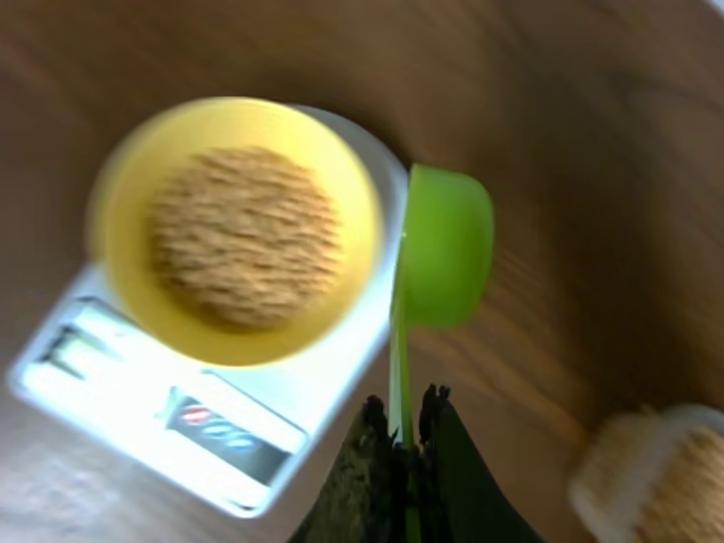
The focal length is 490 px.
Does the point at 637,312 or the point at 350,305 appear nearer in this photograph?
the point at 350,305

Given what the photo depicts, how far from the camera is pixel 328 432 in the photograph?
30.3 centimetres

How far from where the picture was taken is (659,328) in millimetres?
348

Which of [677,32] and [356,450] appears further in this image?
[677,32]

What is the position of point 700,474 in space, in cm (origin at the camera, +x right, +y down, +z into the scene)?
(20.6, 12.3, 28.3)

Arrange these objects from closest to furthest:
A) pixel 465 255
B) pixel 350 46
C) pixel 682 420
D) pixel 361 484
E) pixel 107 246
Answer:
1. pixel 361 484
2. pixel 465 255
3. pixel 107 246
4. pixel 682 420
5. pixel 350 46

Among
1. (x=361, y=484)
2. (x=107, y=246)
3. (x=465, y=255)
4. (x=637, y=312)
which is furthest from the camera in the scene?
(x=637, y=312)

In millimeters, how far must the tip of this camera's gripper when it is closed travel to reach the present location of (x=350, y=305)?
133

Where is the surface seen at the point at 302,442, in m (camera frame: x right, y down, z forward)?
(-0.033, 0.097, 0.281)

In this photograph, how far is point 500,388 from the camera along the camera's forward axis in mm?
324

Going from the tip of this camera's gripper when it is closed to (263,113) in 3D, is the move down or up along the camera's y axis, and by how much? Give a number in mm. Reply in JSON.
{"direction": "up", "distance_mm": 106}

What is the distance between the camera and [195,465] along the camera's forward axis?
0.276 m

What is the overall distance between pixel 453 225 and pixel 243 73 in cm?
23.0

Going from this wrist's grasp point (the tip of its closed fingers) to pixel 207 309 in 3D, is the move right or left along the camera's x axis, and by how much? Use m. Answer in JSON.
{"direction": "left", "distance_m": 0.081}

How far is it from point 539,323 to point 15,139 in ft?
1.095

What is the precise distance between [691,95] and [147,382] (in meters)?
0.424

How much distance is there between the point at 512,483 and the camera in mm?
324

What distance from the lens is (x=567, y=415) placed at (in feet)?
1.091

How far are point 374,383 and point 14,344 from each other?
202 mm

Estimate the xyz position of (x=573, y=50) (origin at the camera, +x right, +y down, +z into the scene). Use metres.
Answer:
(0.152, -0.158, 0.339)

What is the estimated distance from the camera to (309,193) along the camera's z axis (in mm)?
253

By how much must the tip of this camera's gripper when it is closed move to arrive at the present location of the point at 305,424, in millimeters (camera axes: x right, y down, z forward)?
(-37, 52, 185)

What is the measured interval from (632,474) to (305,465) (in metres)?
0.189

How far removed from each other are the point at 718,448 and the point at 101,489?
359 millimetres

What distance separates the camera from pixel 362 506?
6.3 centimetres

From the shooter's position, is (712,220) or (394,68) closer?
(394,68)

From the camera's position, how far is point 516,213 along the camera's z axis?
329mm
